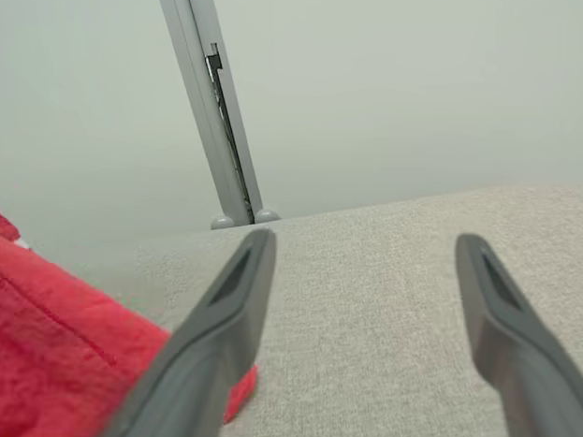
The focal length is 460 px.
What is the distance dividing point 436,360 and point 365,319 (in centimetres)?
5.5

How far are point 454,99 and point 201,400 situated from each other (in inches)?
25.78

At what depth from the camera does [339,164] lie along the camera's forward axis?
0.700 meters

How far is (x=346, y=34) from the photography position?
2.023 feet

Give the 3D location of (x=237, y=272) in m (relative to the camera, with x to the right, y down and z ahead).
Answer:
(-0.011, 0.011, 0.095)

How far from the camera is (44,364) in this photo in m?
0.225

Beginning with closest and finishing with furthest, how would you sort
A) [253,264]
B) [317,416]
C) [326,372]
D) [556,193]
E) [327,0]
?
[253,264]
[317,416]
[326,372]
[556,193]
[327,0]

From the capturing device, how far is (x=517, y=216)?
36.3 cm

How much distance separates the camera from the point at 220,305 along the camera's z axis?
0.087 metres

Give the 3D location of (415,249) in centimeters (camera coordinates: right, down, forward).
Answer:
(9.5, 2.4, 34.6)

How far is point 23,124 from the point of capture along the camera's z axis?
703mm

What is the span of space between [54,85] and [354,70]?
0.406 meters

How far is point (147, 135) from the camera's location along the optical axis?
27.54 inches

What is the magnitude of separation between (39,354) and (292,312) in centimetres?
13.7

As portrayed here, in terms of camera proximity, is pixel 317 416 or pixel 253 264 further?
pixel 317 416

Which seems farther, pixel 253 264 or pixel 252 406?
pixel 252 406

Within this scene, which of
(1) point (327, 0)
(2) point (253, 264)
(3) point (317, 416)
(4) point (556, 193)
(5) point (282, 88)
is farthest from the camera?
(5) point (282, 88)

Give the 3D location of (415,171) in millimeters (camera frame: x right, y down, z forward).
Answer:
(191, -74, 696)

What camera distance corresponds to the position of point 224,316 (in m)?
0.084

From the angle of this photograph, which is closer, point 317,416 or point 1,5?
point 317,416

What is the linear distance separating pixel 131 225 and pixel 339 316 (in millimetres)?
553

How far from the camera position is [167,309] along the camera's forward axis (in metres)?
0.335
